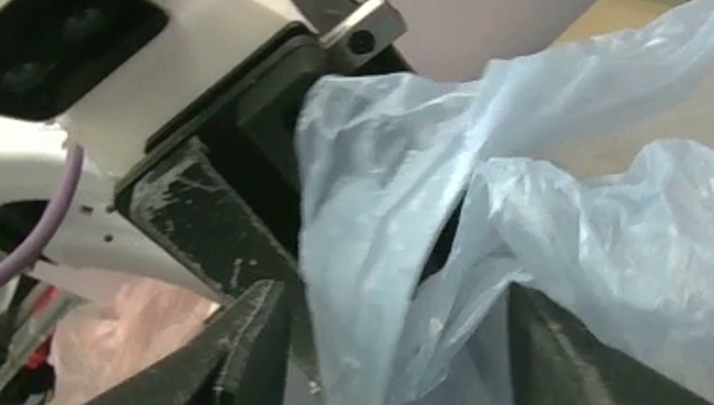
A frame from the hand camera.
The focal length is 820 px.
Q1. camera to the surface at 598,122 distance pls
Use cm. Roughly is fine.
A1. about 16 cm

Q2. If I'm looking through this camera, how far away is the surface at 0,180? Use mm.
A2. about 427 mm

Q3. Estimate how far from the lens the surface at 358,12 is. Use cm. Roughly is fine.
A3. about 19 cm

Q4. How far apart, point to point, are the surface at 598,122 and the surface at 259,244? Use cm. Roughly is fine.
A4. about 8 cm

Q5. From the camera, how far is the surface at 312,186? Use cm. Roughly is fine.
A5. about 16 cm

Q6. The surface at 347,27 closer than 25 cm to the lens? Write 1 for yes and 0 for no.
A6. 1

